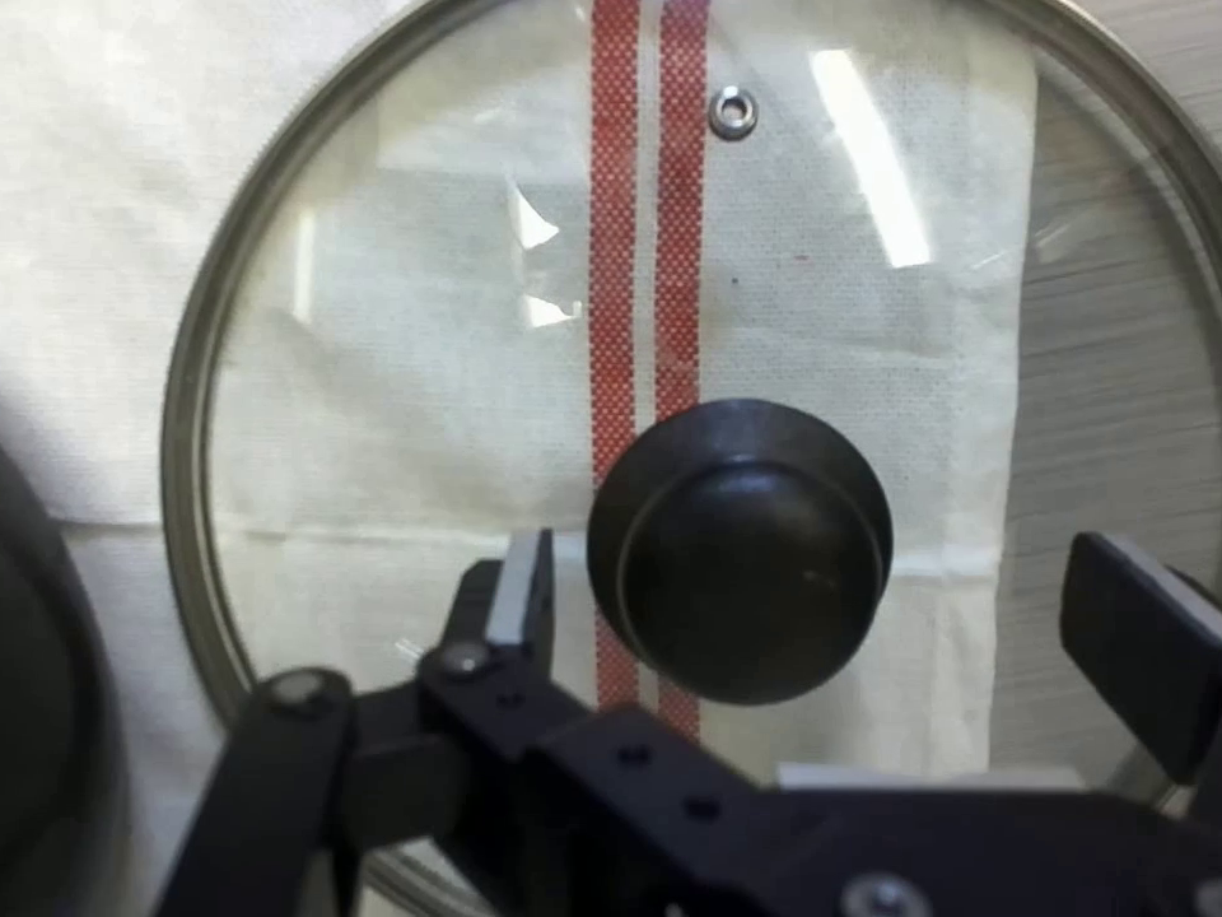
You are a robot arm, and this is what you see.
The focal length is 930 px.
Tell me how wide the dark knob is.
Answer:
Roughly 5.3 cm.
Of the lid and the dark knob, which lies nearer to the camera?
Answer:
It's the dark knob.
